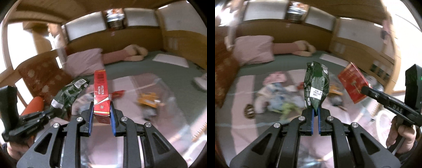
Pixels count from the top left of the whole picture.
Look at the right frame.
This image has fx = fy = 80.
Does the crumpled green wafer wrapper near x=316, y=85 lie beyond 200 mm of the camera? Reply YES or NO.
NO
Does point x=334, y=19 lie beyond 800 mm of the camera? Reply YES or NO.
YES
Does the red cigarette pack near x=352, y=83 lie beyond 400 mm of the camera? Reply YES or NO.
NO
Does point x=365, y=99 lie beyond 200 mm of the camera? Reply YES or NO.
YES
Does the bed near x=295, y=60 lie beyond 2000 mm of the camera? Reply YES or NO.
NO
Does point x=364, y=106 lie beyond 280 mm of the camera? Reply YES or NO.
YES
